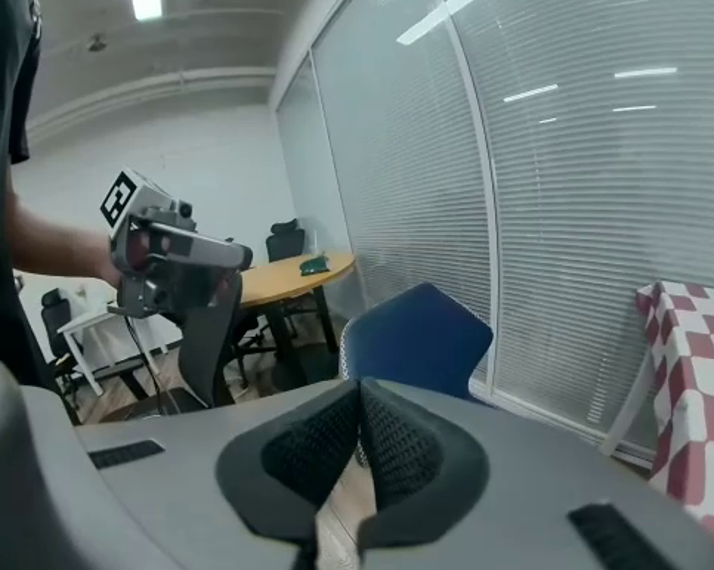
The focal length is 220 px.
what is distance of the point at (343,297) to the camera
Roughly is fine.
89 inches or so.
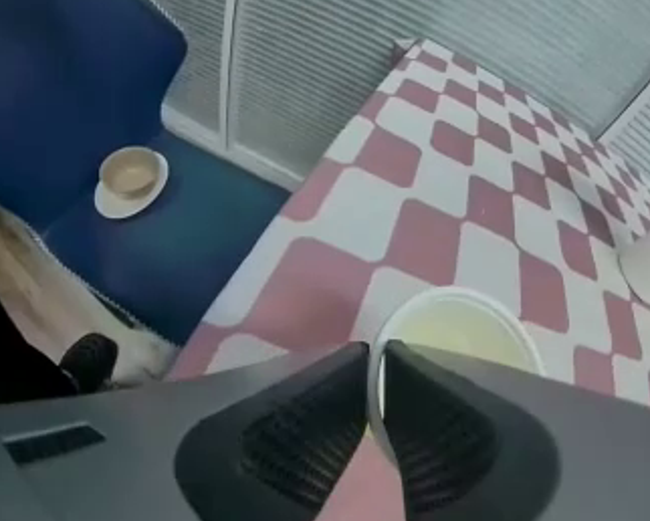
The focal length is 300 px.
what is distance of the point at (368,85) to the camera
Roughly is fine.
30 inches or so.
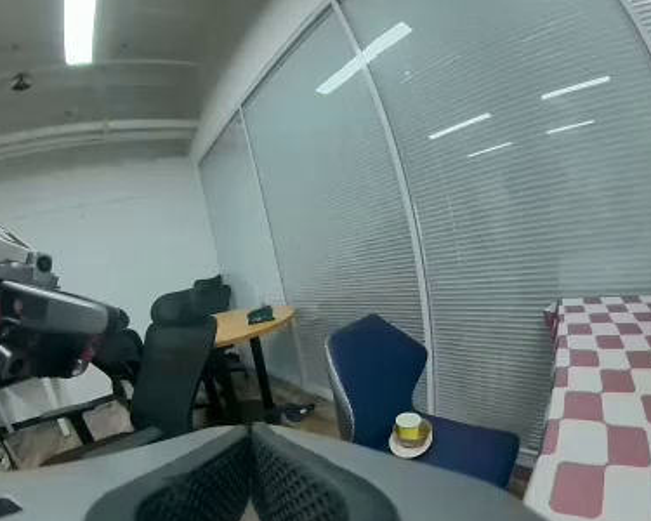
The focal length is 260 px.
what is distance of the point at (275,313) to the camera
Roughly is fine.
64 inches or so.
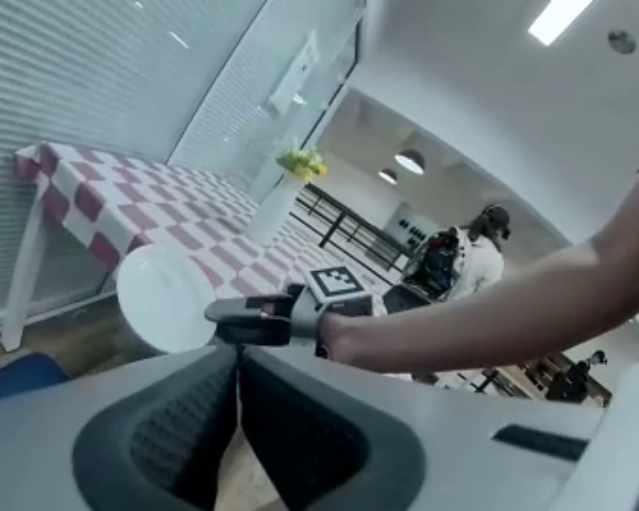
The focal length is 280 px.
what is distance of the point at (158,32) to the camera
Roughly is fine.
21 inches or so.
